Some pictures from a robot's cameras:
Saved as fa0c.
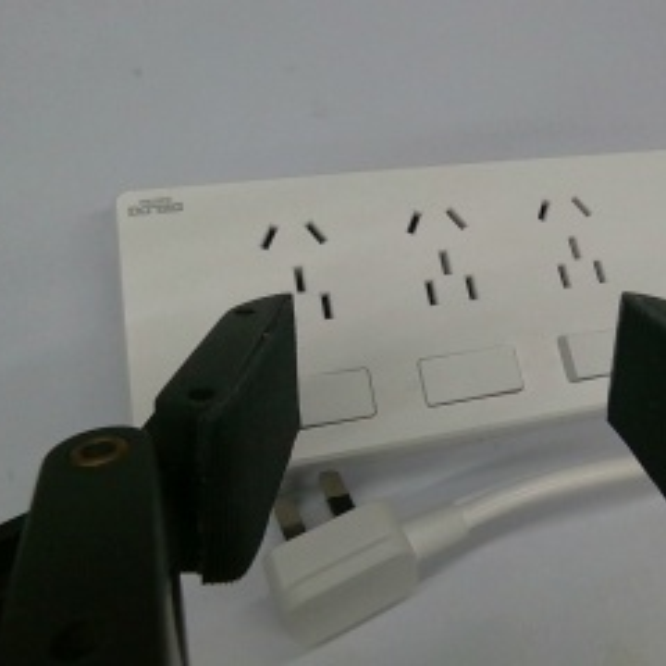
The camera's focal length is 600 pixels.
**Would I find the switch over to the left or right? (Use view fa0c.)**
right

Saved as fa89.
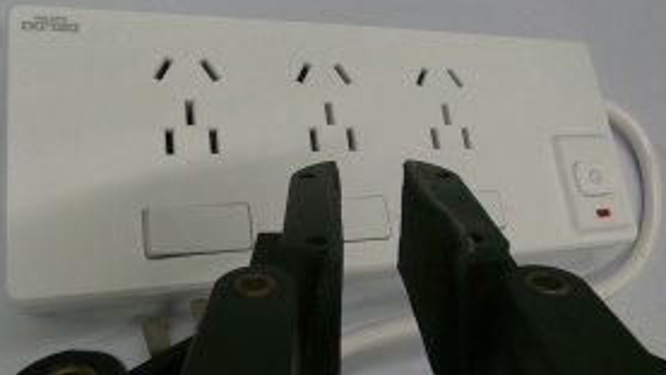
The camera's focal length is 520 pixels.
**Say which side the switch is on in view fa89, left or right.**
left

